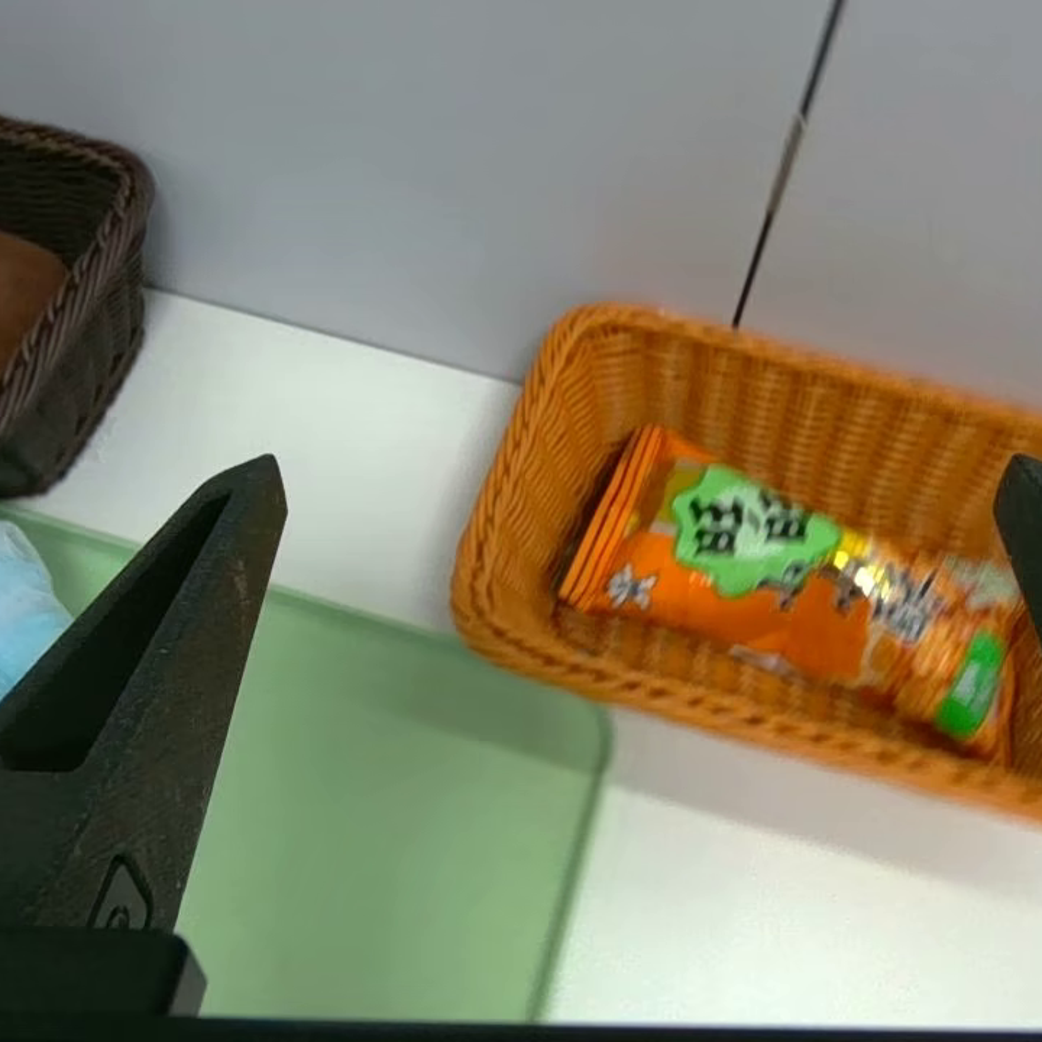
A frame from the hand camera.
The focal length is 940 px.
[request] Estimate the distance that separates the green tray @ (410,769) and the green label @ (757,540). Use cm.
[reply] around 18.8 cm
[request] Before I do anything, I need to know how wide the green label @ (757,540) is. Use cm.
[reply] around 6.8 cm
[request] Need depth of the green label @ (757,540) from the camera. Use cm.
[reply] around 41.7 cm
